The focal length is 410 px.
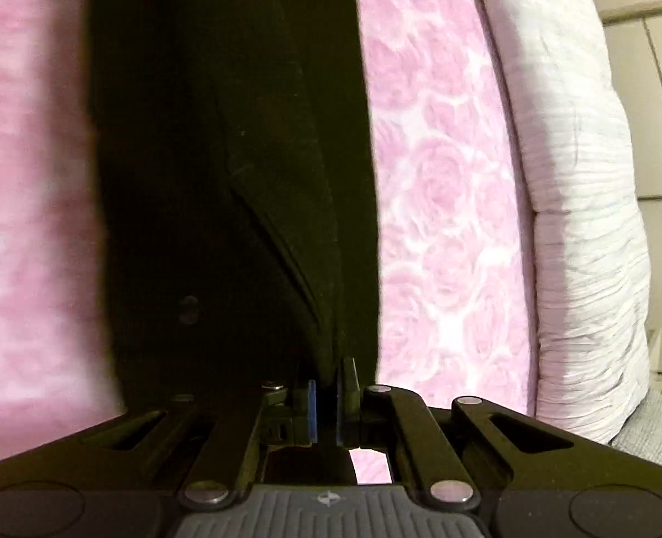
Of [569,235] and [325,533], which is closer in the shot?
[325,533]

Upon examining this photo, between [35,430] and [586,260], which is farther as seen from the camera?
[586,260]

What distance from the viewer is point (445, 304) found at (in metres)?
0.492

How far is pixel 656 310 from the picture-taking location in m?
1.368

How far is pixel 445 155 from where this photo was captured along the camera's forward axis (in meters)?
0.492

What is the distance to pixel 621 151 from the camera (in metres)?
0.620

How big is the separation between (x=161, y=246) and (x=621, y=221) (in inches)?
28.77

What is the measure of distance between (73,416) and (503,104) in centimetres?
69.3

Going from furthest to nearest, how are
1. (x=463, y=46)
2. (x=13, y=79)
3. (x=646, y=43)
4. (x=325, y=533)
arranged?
(x=646, y=43)
(x=463, y=46)
(x=13, y=79)
(x=325, y=533)

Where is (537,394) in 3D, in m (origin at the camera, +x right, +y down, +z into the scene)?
(0.374, 0.225, 0.653)

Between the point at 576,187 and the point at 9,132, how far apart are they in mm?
692

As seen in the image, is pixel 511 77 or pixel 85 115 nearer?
pixel 85 115

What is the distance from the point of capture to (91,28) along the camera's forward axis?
0.224m

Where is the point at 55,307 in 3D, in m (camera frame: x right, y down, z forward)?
(-0.185, 0.025, 0.232)

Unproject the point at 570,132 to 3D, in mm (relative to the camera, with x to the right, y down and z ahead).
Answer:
(375, -216, 543)

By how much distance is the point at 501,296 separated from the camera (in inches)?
22.92

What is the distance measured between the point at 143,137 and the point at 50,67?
0.094 meters

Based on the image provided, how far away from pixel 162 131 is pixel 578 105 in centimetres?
61.9

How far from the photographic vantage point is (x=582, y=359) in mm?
588

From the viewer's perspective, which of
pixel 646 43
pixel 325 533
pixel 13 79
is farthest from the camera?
pixel 646 43

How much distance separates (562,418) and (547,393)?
0.185ft

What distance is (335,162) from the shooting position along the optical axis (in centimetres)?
36.0

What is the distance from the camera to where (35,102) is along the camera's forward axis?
0.207 m
